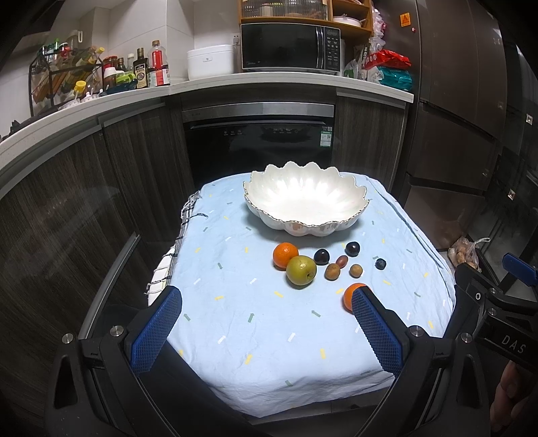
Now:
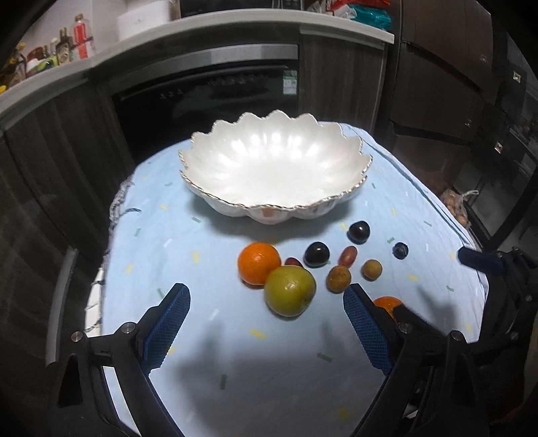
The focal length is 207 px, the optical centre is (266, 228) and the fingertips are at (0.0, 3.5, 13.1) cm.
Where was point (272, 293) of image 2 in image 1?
[291, 269]
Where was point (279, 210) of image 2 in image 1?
[301, 226]
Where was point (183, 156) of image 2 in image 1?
[245, 186]
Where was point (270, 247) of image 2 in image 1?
[293, 246]
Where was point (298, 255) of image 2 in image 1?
[310, 256]
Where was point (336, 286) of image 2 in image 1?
[330, 275]
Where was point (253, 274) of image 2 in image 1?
[281, 258]
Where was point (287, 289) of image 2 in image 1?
[299, 267]
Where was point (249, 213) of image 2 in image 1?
[285, 227]
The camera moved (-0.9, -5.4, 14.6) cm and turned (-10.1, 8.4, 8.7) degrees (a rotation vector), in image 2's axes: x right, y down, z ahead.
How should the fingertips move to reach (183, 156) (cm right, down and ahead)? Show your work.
Match in image 1: (245, 186)
Lens distortion: too large to triangulate
Depth ≈ 26.6 cm
Right of the camera ≈ -11.9 cm
Down from the camera ≈ -10.3 cm
Offset = (right, down, depth) - fingertips = (-11.9, -10.3, 26.6) - (0.0, 3.5, 13.1) = (-11.9, -13.8, 13.5) cm
Is that point where the fingertips would close? no
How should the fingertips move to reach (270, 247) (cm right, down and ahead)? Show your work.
Match in image 1: (293, 246)
Lens distortion: small
With the camera's turn undone = (293, 246) rotated by (10.1, -8.4, -8.7) degrees = (262, 208)
Disparity in y = 208 - 247 = -39 px
Pixels from centre = 208 - 228 = -20 px
Depth = (focal length · move down - pixels from centre · move ahead) / disparity = (207 · (-5.4) - (-20) · 14.6) / (-39) = (-1117.8 - (-292)) / (-39) = -825.8 / (-39) = 21.2 cm
Right of the camera = (x - centre x) · depth / focal length = (270 - 266) · 21.2 / 207 = 0.4 cm
Down from the camera = (y - centre y) · depth / focal length = (247 - 228) · 21.2 / 207 = 1.9 cm
Offset = (right, down, depth) - fingertips = (0.4, 1.9, 21.2) - (0.0, 3.5, 13.1) = (0.4, -1.6, 8.1) cm
Is that point where the fingertips would close? no
